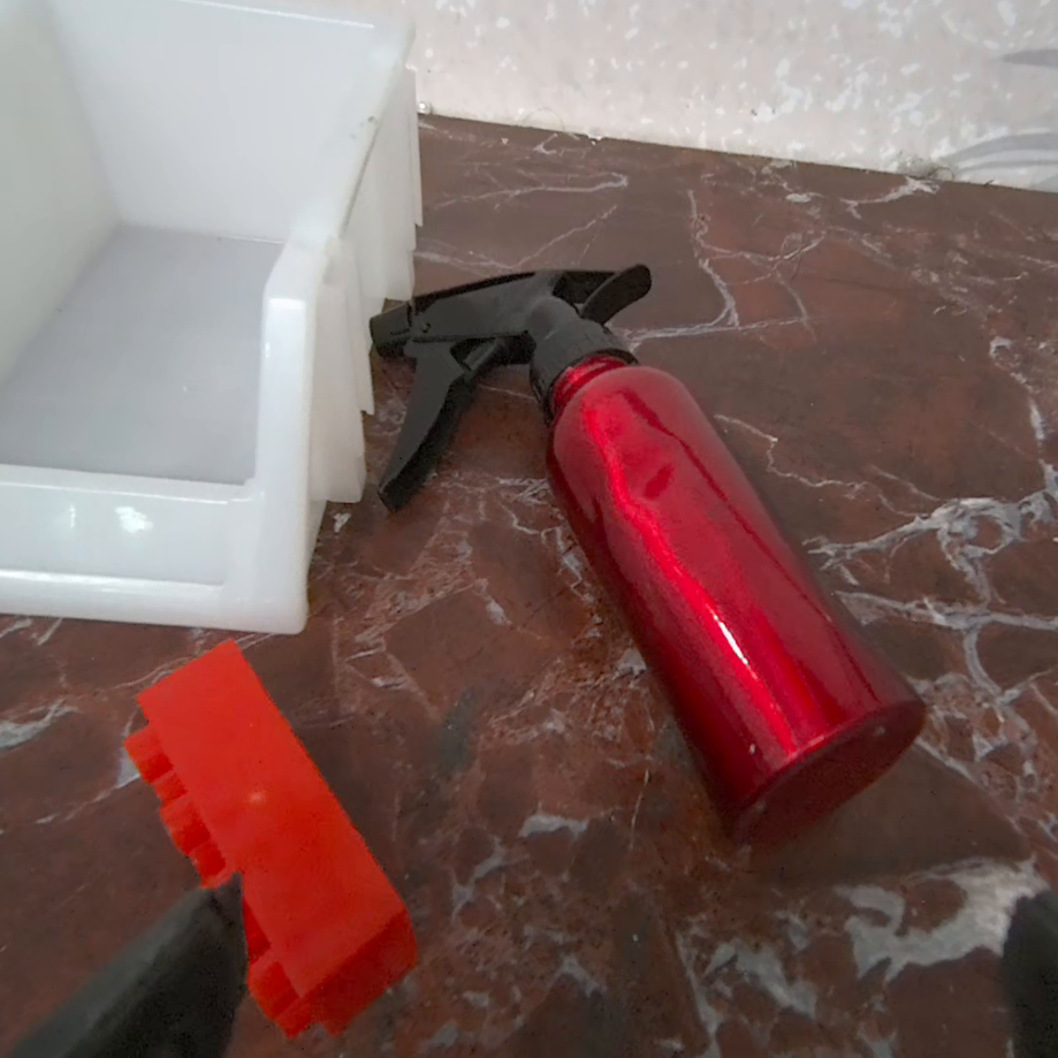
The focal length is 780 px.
- Poking the binned red lego near [253, 815] so it moves toward the image's vertical centre line: left or right side?
(a) right (b) left
- b
- Is the list [the binned red lego near [253, 815], the red bottle near [798, 715]] already sorted by image x from largest to smallest, with x growing rightward?
(a) no (b) yes
- a
